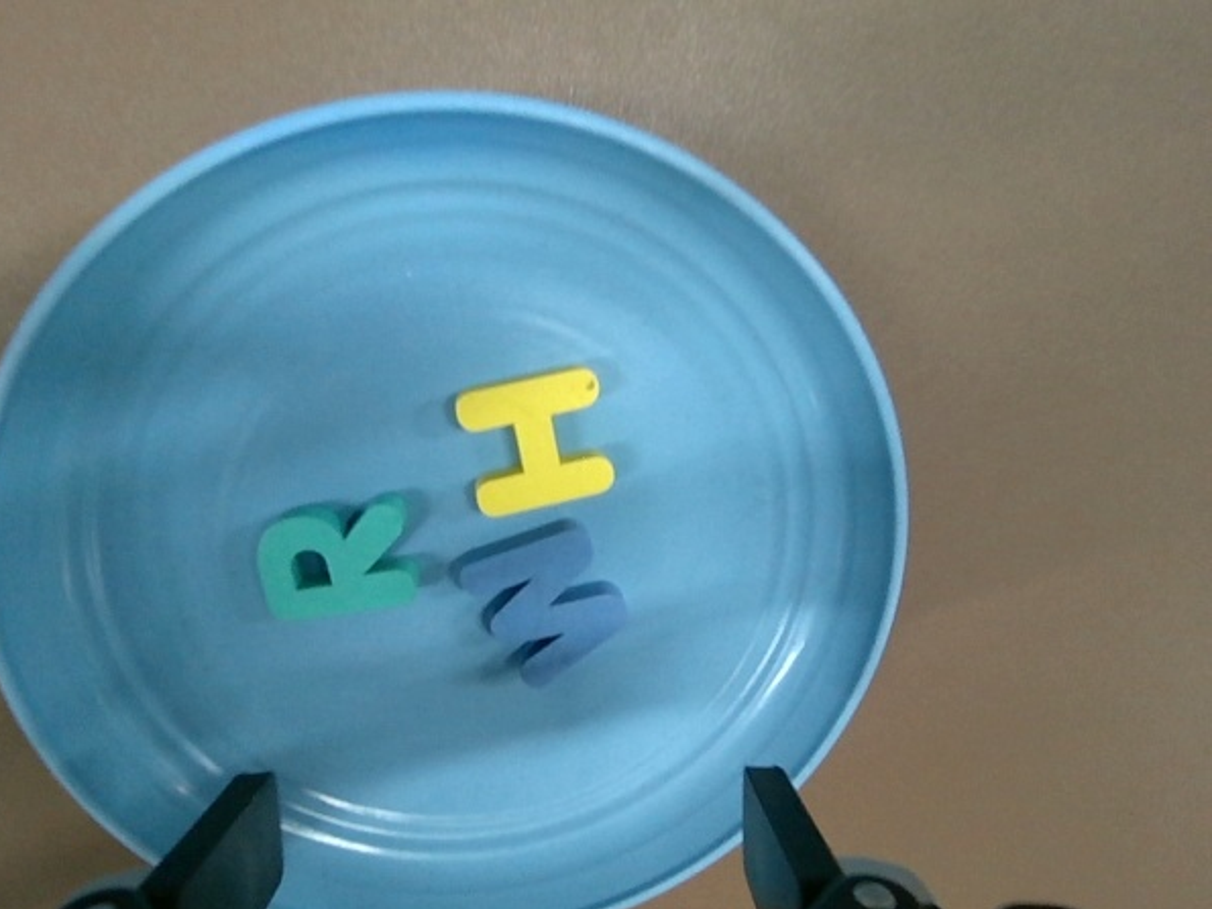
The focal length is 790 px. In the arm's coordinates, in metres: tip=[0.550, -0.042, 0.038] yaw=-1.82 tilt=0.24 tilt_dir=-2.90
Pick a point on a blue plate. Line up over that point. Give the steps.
Blue plate: at (255, 351)
Going straight down, the gripper lands at: (502, 678)
Offset right in the image ≈ -0.049 m
Offset up in the image ≈ 0.084 m
Image right, in the arm's axes = (cos(yaw), sin(yaw)) = (cos(-1.82), sin(-1.82)) = (-0.247, -0.969)
Image up, in the arm's axes = (-sin(yaw), cos(yaw)) = (0.969, -0.247)
Move = offset right * image right + offset up * image up = -0.049 * (-0.247, -0.969) + 0.084 * (0.969, -0.247) = (0.093, 0.027) m
Goal = tip + move = (0.550, -0.042) + (0.093, 0.027) = (0.643, -0.015) m
Length of the move = sqrt(0.093^2 + 0.027^2) = 0.097 m
Lined up before moving (within 0.02 m)? 0.097 >= 0.02, so no
